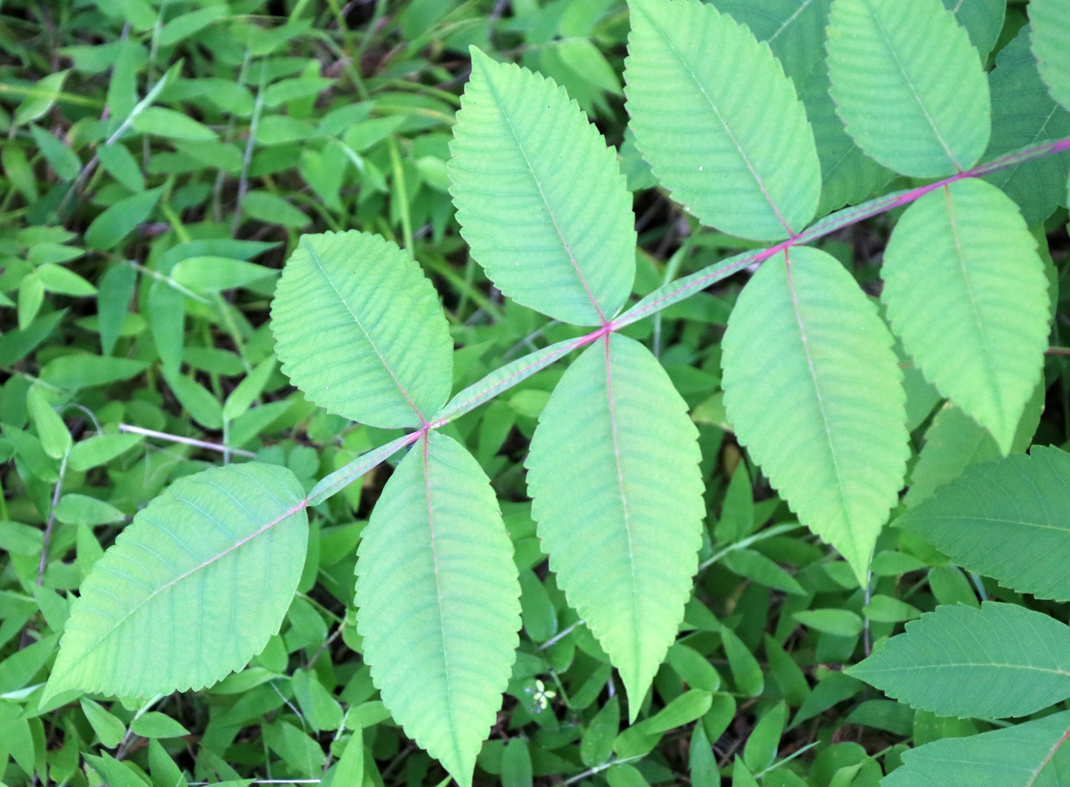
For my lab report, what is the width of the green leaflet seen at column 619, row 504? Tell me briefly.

About 0.043 m, judging by the image.

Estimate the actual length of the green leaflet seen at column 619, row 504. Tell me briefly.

0.098 m or so.

